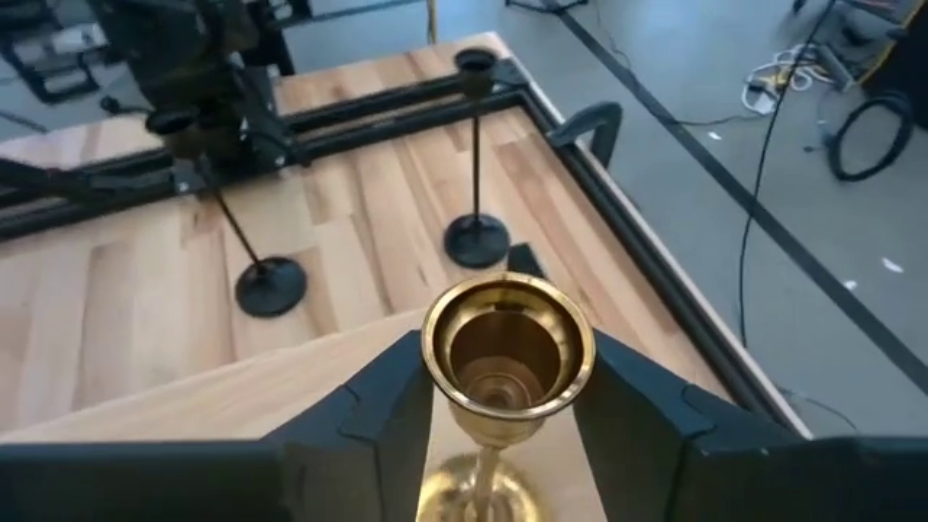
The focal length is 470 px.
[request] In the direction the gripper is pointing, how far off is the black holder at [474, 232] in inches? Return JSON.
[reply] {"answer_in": 14.9}
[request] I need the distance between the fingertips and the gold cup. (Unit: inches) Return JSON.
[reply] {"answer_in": 0.3}
